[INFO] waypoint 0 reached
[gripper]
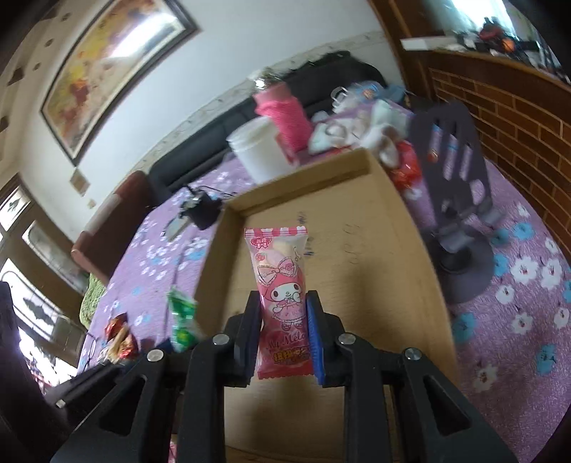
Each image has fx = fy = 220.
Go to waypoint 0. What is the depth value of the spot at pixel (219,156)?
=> 1.354m
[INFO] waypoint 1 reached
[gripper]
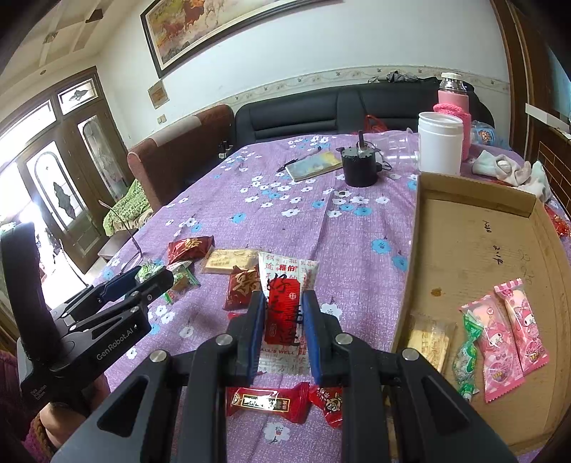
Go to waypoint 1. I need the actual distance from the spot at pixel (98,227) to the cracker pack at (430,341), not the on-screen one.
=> 3.399m
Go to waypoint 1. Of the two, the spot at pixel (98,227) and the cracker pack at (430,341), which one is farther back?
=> the spot at pixel (98,227)
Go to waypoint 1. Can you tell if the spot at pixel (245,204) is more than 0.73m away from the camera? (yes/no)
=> no
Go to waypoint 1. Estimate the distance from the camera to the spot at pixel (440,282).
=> 0.168m
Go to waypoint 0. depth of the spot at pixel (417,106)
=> 0.751m
